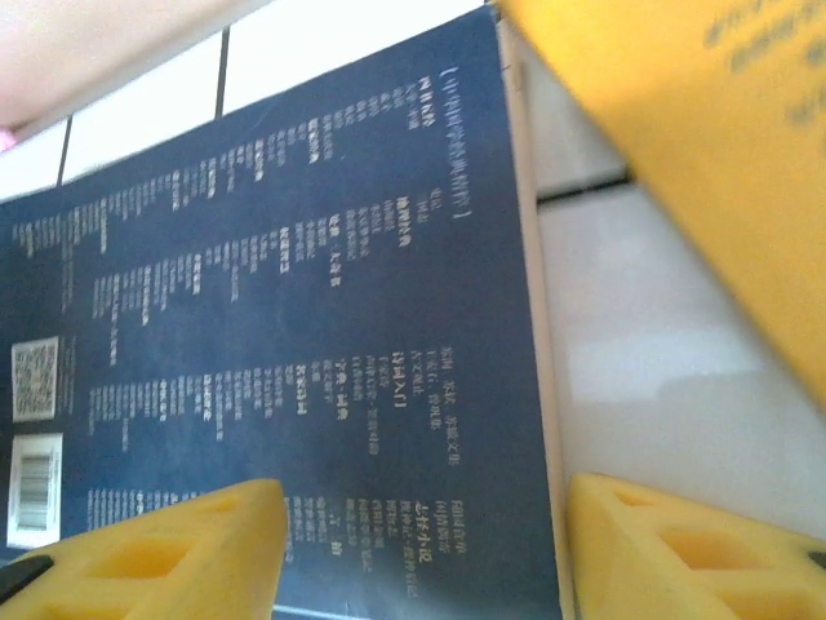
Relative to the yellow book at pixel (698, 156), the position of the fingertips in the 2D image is lower.
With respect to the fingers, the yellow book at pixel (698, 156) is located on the right.
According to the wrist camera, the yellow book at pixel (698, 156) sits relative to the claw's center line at 5.8 centimeters up.
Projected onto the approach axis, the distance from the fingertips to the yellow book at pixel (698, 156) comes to 2.1 centimeters.
